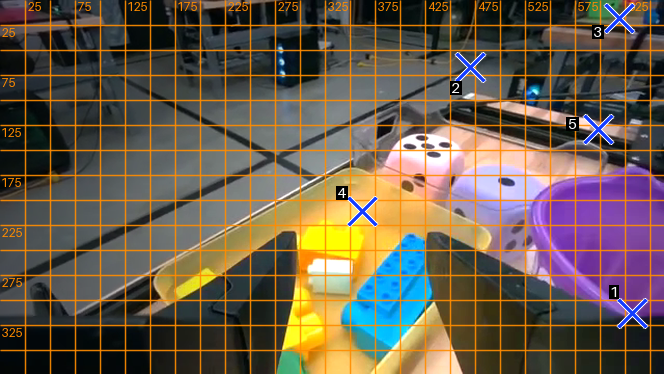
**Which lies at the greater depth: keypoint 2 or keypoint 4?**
Keypoint 2 is the more distant one.

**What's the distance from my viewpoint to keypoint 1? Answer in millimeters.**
Approximately 164 mm.

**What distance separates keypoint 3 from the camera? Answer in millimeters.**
Depth: 1587 mm.

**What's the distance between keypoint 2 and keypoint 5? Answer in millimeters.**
Around 3907 mm, point to point.

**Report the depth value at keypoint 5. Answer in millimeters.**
That's 645 mm.

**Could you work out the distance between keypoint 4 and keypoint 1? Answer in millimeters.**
Roughly 284 mm in a straight line.

